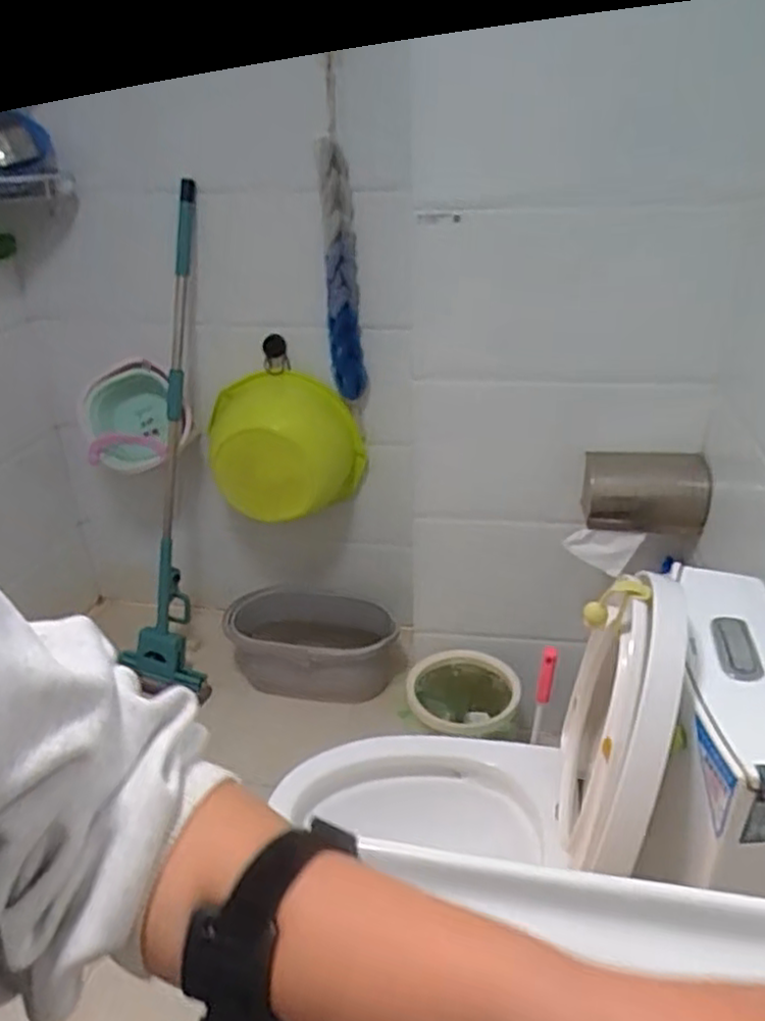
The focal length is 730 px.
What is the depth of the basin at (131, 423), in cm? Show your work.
Edges: (138, 359), (138, 473)
Real span ≈ 28.7 cm
Span in pixels = 473 - 359 = 114 px
Depth = focal length · real span / span in pixels = 730 · 28.7 / 114 = 183.8 cm
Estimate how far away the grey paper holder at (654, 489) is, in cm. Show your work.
Edges: (582, 489), (712, 494)
Real span ≈ 24.2 cm
Span in pixels = √((712 - 582)² + (494 - 489)²) = 130 px
Depth = focal length · real span / span in pixels = 730 · 24.2 / 130 = 135.9 cm
